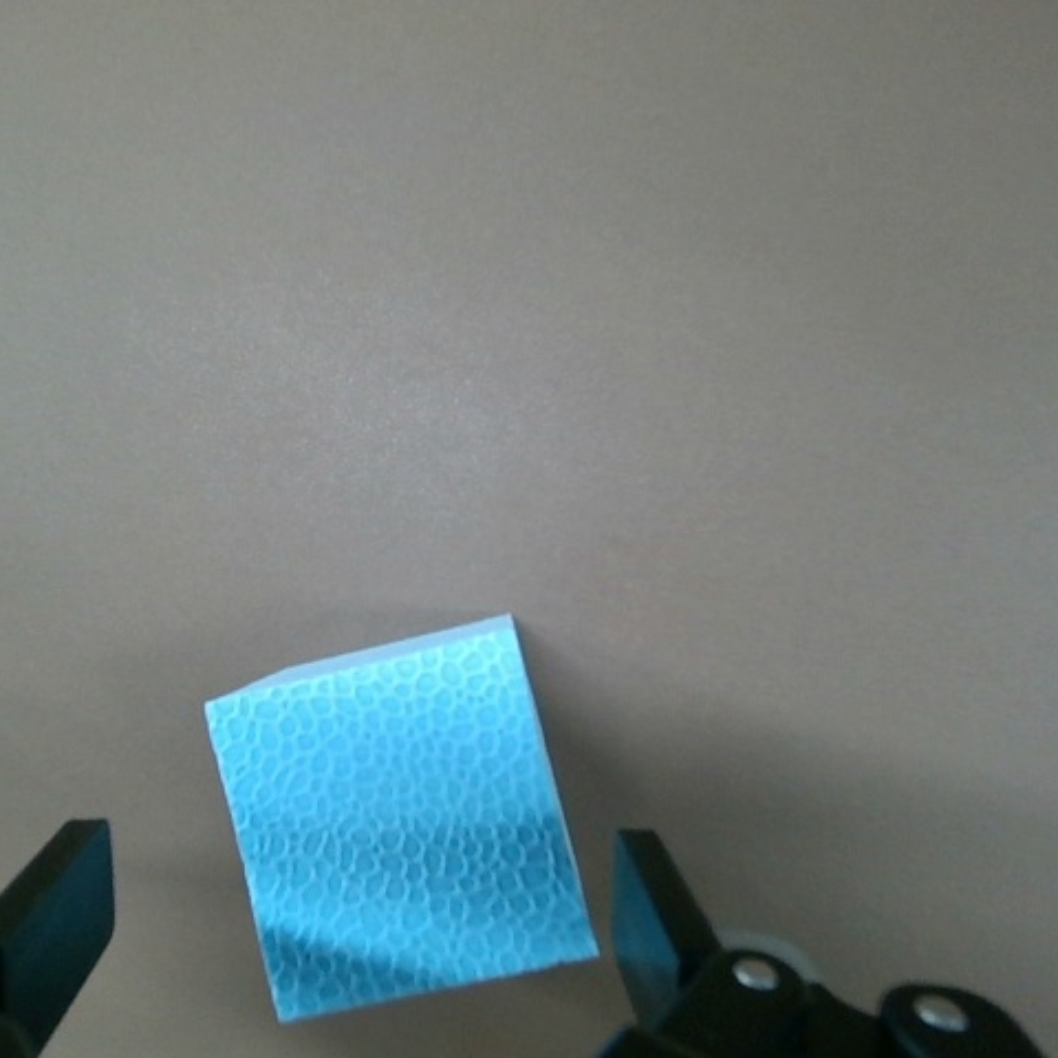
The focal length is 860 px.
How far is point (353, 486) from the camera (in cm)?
21.8
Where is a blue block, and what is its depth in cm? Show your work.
Position in the image: (389, 776)
Endpoints: (244, 861), (554, 785)
Apparent size = √((554 − 244)² + (861 − 785)²) = 319 px
True size ≈ 6.0 cm
Distance = focal length × true size / apparent size = 860 × 6.0 / 319 = 16.2 cm
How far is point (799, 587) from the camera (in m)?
0.207
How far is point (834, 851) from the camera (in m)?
0.204
